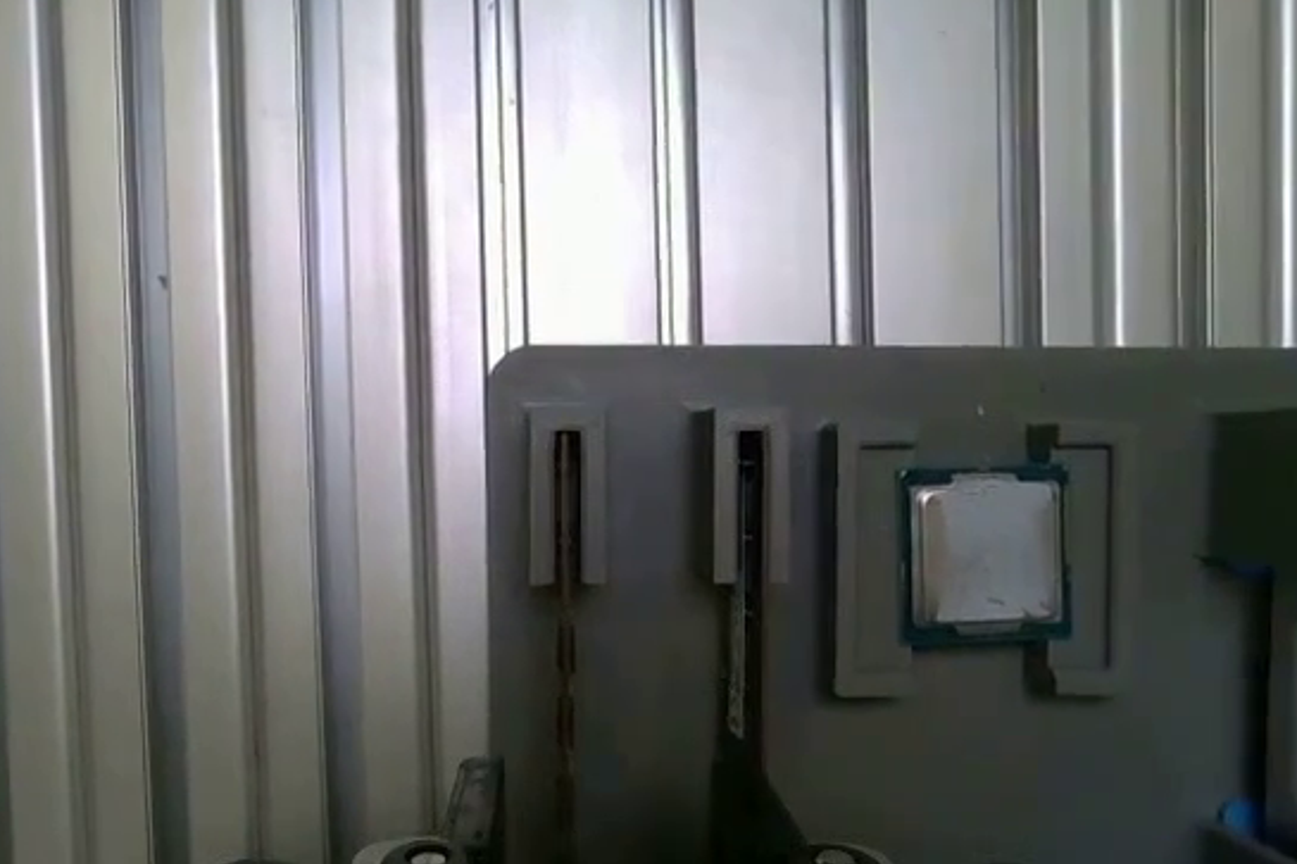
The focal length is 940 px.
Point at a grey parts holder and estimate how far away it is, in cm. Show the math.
Location: (962, 762)
Opposite edges: (493, 661), (1248, 661)
Size in pixels = 1248 - 493 = 755 px
Real size ≈ 16.9 cm
Depth = focal length · real size / size in pixels = 940 · 16.9 / 755 = 21.0 cm
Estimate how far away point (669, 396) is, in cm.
20.4
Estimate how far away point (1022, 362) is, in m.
0.21
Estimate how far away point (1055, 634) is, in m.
0.20
